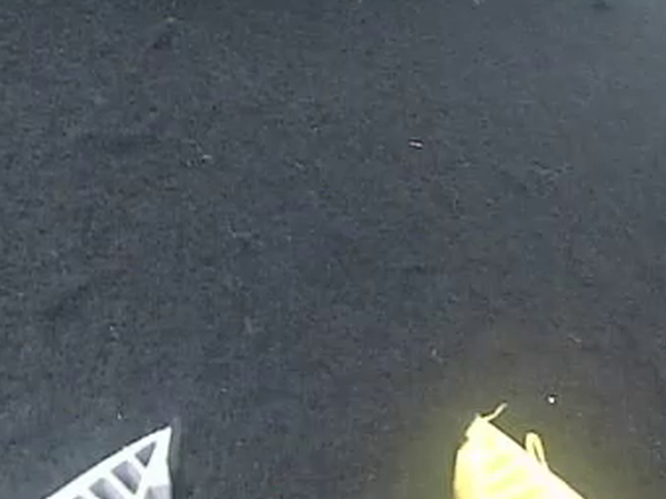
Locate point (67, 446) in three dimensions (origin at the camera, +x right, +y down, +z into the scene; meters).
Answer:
(-0.060, 0.045, 0.197)

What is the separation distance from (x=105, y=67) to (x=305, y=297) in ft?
0.318

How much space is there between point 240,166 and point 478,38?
0.110 meters

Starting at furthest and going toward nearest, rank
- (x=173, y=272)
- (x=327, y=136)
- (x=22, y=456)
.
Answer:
(x=327, y=136) > (x=173, y=272) > (x=22, y=456)

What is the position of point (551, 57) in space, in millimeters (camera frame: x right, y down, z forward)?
(76, -66, 322)

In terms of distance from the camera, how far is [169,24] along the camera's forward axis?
0.288 metres

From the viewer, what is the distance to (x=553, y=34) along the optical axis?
0.331 meters

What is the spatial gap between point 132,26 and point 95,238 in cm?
8.5

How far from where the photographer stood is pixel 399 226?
0.852ft

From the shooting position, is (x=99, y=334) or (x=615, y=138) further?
(x=615, y=138)

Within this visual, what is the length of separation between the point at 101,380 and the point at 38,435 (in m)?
0.020

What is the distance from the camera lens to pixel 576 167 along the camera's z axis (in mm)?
292

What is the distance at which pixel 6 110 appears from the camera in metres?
0.250

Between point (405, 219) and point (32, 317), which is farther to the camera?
point (405, 219)

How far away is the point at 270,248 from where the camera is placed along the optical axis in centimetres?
24.4

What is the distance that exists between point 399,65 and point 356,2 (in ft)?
0.104

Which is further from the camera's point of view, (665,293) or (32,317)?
(665,293)

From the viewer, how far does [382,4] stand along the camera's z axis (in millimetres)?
319

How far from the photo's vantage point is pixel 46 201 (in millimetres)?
235

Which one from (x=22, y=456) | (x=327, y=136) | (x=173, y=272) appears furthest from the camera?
(x=327, y=136)

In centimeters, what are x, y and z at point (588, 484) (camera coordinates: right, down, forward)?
(6.3, 5.8, 22.4)

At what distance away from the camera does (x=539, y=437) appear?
0.751 feet
